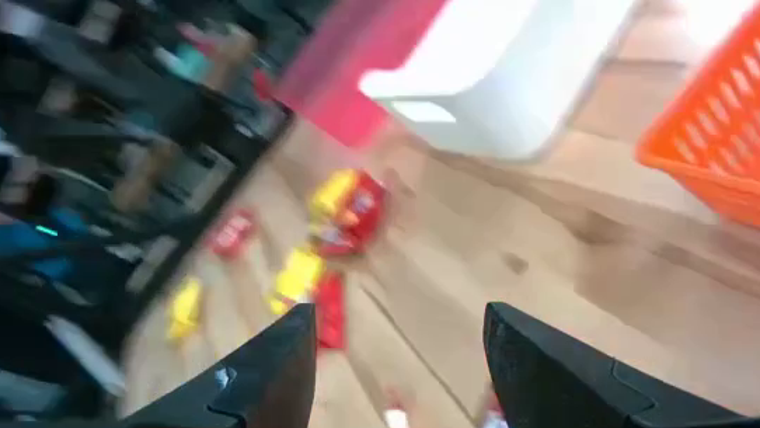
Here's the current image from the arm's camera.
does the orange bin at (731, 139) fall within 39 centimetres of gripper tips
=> Yes
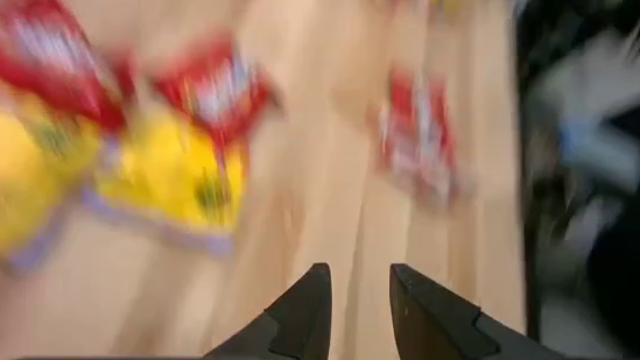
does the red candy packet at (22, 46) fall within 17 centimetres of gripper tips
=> No
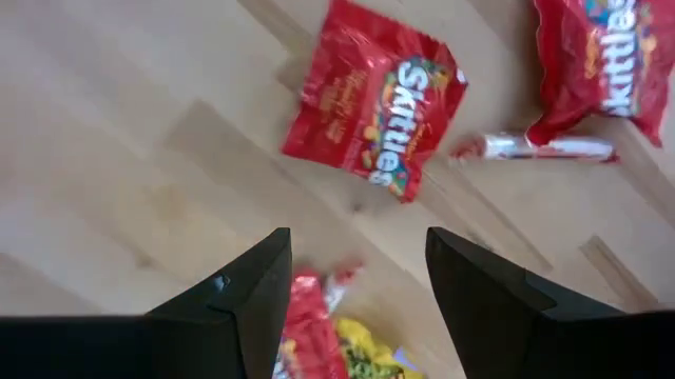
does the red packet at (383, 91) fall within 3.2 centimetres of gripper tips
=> No
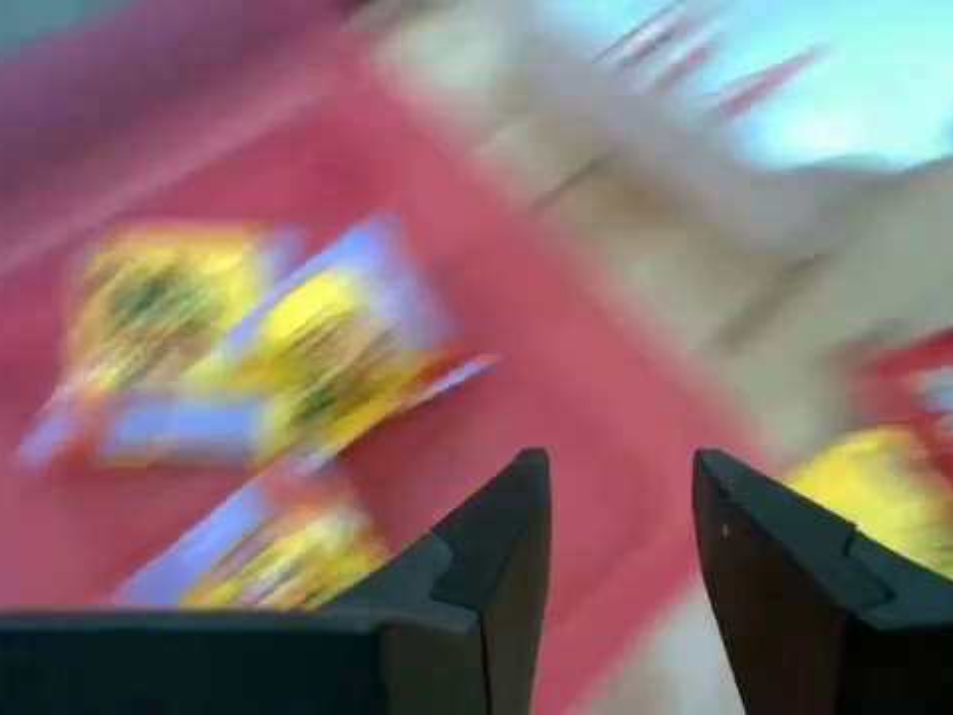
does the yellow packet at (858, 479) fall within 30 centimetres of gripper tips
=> Yes
